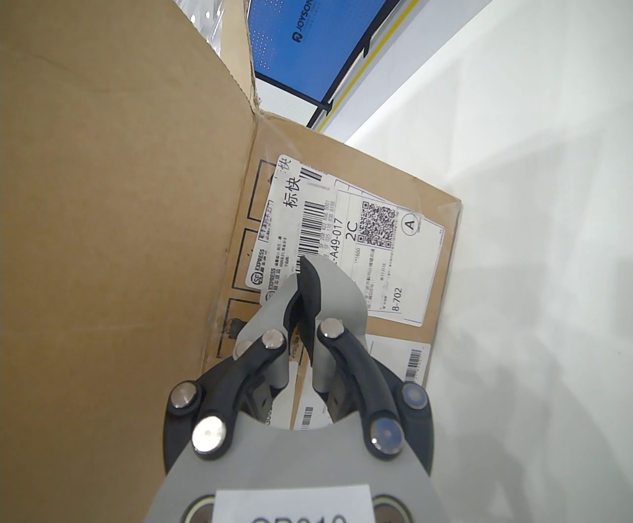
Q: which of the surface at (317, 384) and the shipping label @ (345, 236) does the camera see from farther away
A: shipping label @ (345, 236)
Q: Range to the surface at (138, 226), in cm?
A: 8.1
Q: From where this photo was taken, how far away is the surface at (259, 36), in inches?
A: 79.4
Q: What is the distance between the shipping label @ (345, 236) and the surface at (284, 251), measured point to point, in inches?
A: 1.7
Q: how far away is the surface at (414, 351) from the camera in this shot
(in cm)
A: 17.9
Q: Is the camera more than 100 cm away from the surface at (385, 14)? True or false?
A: true
